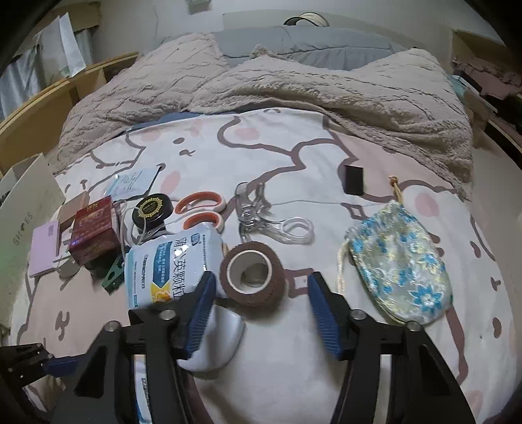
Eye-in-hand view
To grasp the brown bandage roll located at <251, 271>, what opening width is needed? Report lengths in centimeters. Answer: I'd estimate 4.0 centimeters.
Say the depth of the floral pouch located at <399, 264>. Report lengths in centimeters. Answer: Roughly 13.5 centimeters.
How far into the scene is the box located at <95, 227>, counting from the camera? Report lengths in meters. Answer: The box located at <95, 227> sits about 0.146 meters away.
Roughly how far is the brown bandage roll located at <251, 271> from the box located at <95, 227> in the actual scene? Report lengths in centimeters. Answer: They're about 15.8 centimeters apart.
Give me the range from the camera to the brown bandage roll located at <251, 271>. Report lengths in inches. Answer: 5.4 inches, roughly.
